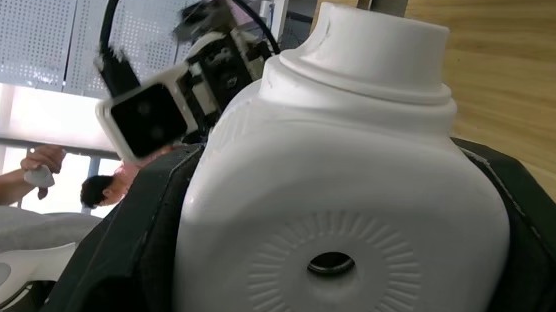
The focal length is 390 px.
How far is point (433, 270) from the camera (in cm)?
6.6
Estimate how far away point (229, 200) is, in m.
0.06
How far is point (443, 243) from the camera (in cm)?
6.4
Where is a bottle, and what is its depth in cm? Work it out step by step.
Position in the image: (341, 228)
Edges: (193, 178), (485, 178)
Span in pixels = 485 − 193 = 292 px
True span ≈ 4.9 cm
Distance from the camera = focal length × true span ÷ span in pixels = 390 × 4.9 ÷ 292 = 6.5 cm
